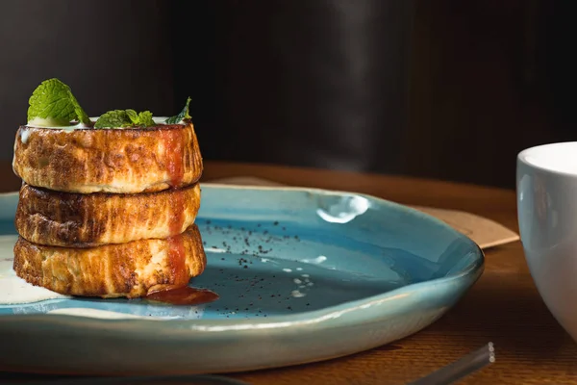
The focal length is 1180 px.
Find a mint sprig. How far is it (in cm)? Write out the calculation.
Location: (56, 104)
Opposite edges: (32, 94), (91, 122)
Span in the image = √((91 - 32)² + (122 - 94)²) = 65 px
Physical span ≈ 2.7 cm
Depth = focal length × physical span / span in the image = 1180 × 2.7 / 65 = 49.0 cm
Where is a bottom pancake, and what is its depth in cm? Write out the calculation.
Location: (113, 267)
Opposite edges: (15, 270), (206, 261)
Span in the image = √((206 - 15)² + (270 - 261)²) = 191 px
Physical span ≈ 7.7 cm
Depth = focal length × physical span / span in the image = 1180 × 7.7 / 191 = 47.6 cm
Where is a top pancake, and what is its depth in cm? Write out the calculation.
Location: (109, 158)
Opposite edges: (12, 160), (201, 158)
Span in the image = √((201 - 12)² + (160 - 158)²) = 189 px
Physical span ≈ 7.5 cm
Depth = focal length × physical span / span in the image = 1180 × 7.5 / 189 = 46.8 cm
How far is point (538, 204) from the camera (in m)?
0.380
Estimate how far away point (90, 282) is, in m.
0.469
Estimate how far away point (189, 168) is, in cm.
49.0
